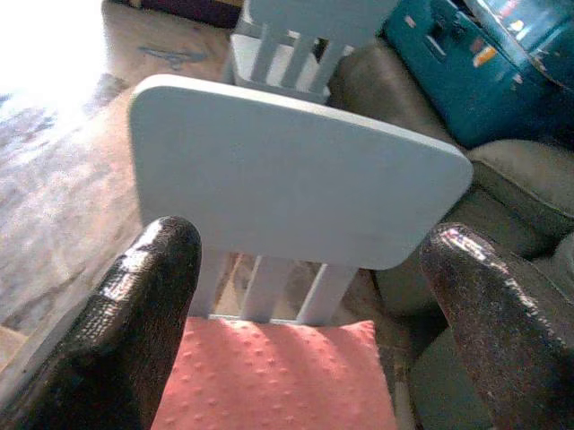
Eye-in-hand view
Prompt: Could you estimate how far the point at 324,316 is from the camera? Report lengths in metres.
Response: Estimated at 0.556m.

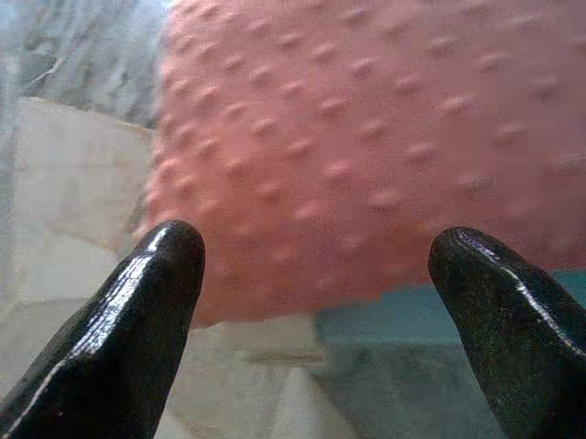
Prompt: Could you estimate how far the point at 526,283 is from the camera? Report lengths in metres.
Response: Estimated at 0.070m.

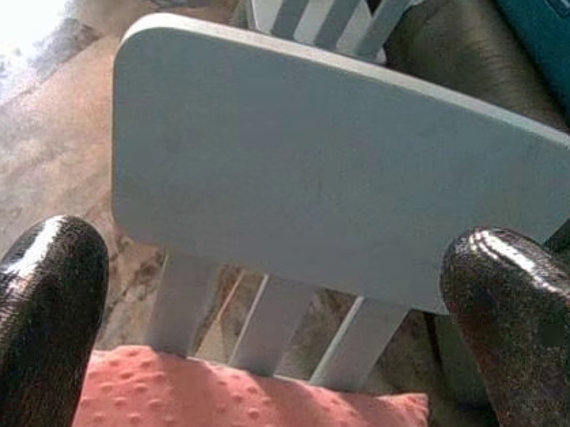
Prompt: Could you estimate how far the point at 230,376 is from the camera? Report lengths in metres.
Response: Estimated at 0.522m.

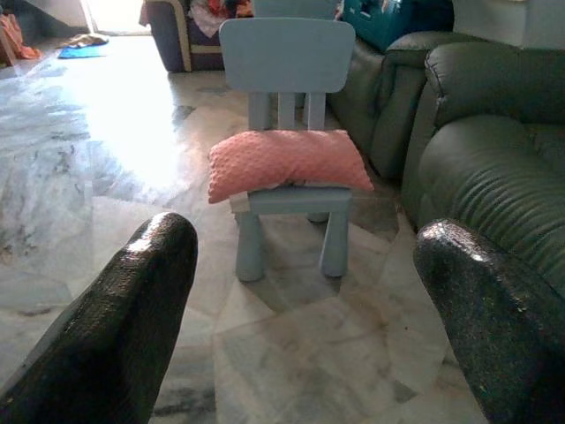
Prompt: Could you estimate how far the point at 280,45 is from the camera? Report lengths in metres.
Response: Estimated at 0.984m.

